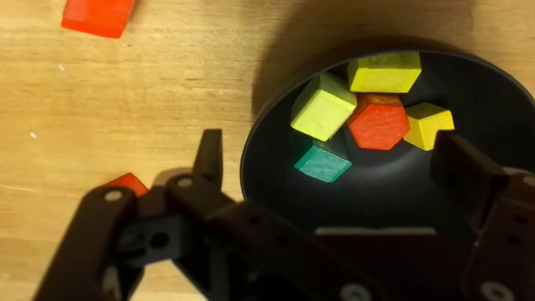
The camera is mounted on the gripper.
Question: What's the actual width across the red hexagonal block at (378,120)? Answer in centimetres. Format: JSON
Answer: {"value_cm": 4}

Question: Can you tell how far the green block at (321,157) is from the camera? Answer in centimetres. Format: JSON
Answer: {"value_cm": 26}

Question: Compare the depth of the red hexagonal block at (378,120) and the black bowl. Which is farther? Format: JSON
Answer: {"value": "black bowl"}

